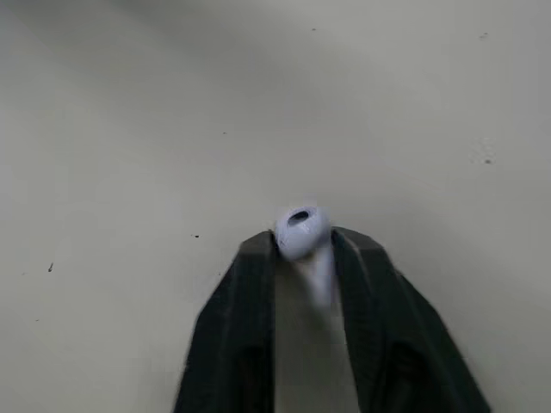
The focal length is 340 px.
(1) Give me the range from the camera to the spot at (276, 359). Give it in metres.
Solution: 0.087 m
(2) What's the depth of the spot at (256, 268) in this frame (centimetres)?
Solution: 7.3 cm
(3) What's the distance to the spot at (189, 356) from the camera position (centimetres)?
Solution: 6.1 cm
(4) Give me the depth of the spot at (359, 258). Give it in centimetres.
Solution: 7.5 cm
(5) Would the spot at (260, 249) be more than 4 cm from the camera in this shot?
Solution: Yes
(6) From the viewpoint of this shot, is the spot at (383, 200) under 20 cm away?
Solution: Yes
